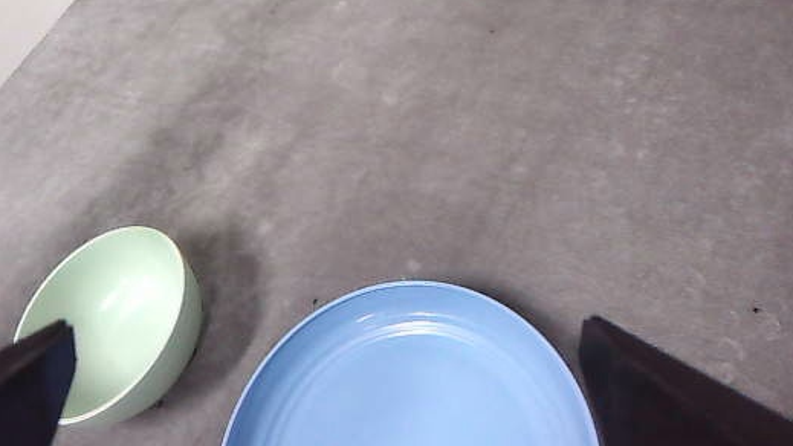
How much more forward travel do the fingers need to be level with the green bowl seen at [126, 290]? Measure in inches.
Roughly 13.2 inches ahead of the tips.
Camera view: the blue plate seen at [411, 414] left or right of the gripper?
right
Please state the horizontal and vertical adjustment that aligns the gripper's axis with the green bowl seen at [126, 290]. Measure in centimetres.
In the gripper's own frame, pointing the fingers straight at the green bowl seen at [126, 290] calls for a shift of 14.7 centimetres to the left and 18.9 centimetres down.
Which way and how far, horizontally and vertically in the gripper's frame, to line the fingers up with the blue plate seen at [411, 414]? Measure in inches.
It's 1.8 inches to the right and 7.2 inches down in the gripper's frame.
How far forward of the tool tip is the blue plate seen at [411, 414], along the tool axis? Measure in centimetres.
Looks like 19.6 centimetres.
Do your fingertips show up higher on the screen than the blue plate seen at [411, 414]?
Yes.
